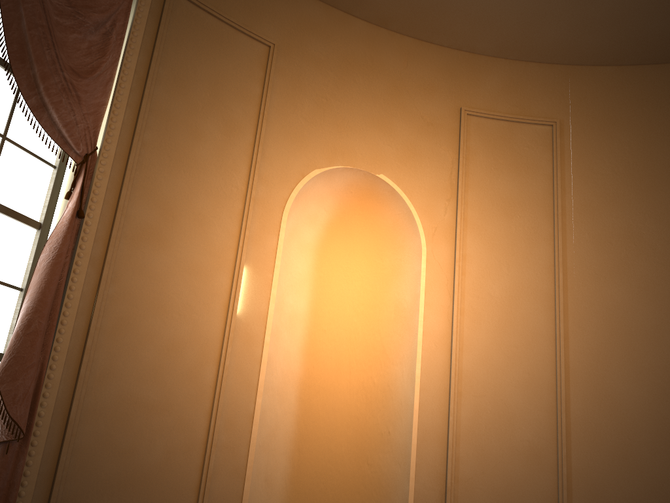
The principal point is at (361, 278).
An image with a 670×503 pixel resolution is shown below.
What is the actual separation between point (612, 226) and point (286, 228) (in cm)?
214

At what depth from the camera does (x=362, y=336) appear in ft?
12.5

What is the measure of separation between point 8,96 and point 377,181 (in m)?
2.06

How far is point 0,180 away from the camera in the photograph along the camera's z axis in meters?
2.55

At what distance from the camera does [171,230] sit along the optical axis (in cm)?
295

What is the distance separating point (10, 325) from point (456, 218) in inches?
101

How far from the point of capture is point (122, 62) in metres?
2.90

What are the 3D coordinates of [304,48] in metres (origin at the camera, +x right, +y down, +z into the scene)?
(-0.37, -1.46, 3.70)

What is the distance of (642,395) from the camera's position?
3.49 meters

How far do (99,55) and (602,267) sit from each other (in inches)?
124

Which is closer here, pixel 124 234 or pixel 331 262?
pixel 124 234

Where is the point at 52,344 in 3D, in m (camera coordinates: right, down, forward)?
(-1.32, 0.28, 2.47)

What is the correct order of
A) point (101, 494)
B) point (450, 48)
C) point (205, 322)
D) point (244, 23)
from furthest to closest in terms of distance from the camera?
point (450, 48) → point (244, 23) → point (205, 322) → point (101, 494)

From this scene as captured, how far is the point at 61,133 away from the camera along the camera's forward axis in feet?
8.63

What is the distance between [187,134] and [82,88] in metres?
0.55

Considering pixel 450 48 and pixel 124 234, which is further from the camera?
pixel 450 48

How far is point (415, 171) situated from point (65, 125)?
208 cm

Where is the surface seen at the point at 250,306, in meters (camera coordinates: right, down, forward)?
(-0.60, 0.15, 3.13)

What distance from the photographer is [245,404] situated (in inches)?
118

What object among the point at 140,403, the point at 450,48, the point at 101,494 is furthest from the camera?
the point at 450,48

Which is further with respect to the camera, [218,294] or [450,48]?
[450,48]

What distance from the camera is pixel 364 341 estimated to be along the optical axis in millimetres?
3803

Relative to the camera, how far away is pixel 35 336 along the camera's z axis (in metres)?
2.34
